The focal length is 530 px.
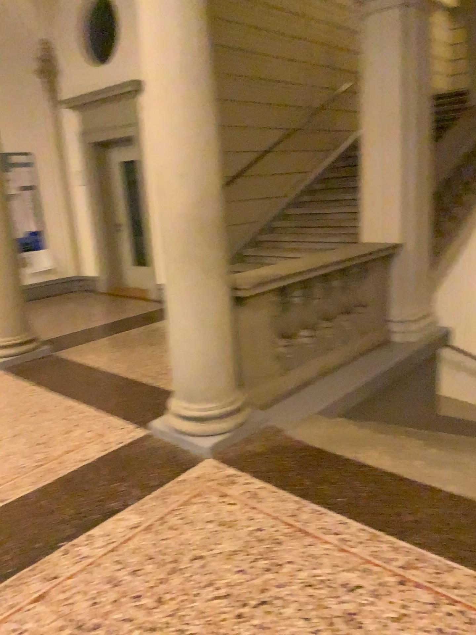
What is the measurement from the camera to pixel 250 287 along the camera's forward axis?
11.2ft

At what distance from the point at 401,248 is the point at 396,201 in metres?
0.42

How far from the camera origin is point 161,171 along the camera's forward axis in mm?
2740

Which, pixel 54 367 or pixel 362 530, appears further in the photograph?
pixel 54 367

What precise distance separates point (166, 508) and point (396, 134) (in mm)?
3538

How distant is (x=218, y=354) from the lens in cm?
318

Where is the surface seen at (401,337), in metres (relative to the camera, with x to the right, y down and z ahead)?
(1.51, 0.25, 4.82)

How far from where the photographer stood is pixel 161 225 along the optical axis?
111 inches

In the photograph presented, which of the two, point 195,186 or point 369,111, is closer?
point 195,186

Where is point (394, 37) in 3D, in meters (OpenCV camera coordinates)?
(1.28, -2.22, 4.27)

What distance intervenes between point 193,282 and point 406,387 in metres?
2.86

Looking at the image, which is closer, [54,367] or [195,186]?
[195,186]

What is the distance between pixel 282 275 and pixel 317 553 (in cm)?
196

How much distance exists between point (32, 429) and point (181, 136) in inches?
82.8

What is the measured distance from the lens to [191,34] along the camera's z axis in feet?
8.76

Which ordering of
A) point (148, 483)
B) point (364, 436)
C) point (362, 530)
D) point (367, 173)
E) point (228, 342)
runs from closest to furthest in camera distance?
point (362, 530)
point (148, 483)
point (364, 436)
point (228, 342)
point (367, 173)

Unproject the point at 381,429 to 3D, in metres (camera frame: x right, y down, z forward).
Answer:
(0.87, 0.71, 3.15)

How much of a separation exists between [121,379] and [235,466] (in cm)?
170

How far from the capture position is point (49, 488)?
2.71 metres

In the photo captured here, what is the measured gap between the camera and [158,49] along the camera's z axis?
263 centimetres

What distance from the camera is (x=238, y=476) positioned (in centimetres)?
271

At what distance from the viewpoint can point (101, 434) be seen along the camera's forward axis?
129 inches

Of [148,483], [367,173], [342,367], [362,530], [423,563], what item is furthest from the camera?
[367,173]
